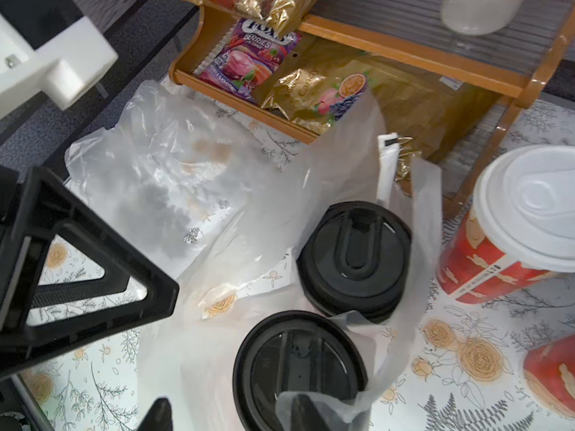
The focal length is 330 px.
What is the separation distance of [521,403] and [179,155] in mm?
492

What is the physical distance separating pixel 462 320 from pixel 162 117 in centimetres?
46.7

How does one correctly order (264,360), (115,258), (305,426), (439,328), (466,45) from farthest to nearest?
1. (439,328)
2. (466,45)
3. (264,360)
4. (115,258)
5. (305,426)

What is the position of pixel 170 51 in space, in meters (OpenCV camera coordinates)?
(-0.234, -0.304, 0.640)

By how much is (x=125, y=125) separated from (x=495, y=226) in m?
0.46

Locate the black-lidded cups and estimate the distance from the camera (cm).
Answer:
(300,379), 21.4 cm

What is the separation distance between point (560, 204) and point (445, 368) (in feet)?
0.66

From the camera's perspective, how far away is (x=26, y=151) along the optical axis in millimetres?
494

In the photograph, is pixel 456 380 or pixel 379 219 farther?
pixel 456 380

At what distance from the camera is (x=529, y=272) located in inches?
11.16

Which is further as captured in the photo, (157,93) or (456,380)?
(157,93)

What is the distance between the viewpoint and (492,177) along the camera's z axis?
279 mm

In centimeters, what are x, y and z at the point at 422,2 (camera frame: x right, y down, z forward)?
(13.6, -20.8, 38.8)

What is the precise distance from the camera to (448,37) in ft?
1.19

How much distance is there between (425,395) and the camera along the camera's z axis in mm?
373

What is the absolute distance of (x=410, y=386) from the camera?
0.38 meters

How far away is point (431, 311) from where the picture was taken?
40.8 centimetres

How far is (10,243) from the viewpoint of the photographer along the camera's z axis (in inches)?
4.12
